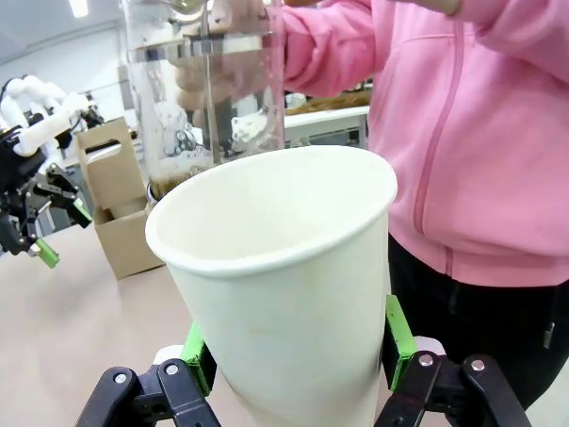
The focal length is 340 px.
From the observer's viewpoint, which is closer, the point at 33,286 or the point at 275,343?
the point at 275,343

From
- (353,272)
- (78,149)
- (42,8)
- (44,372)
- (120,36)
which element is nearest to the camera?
(353,272)

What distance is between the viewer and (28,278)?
1.702 feet

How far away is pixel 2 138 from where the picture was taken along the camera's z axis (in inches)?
11.85

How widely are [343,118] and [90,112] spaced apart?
1543mm

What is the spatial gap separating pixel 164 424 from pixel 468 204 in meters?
0.322

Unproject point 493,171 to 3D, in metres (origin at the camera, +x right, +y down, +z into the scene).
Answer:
(0.171, -0.036, 0.245)

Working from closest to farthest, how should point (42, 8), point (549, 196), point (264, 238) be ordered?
point (264, 238)
point (549, 196)
point (42, 8)

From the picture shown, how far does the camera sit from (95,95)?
5169 mm

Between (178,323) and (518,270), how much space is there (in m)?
0.364

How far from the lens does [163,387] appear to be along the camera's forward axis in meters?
0.088

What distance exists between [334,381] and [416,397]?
0.028 meters

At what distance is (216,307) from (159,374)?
0.116 ft

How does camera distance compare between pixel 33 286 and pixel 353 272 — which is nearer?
pixel 353 272

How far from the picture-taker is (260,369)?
0.305 ft

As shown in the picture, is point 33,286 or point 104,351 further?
point 33,286

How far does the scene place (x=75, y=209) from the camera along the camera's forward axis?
16.63 inches

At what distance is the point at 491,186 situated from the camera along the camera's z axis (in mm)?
249

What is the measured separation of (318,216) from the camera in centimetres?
13.1

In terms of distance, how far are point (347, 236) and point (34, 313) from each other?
53.9 cm

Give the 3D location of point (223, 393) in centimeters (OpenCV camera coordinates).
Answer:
(-5.4, 16.0, 27.4)

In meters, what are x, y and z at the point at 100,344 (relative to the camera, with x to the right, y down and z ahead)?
(-0.218, 0.153, 0.345)

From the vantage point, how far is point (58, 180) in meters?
0.411
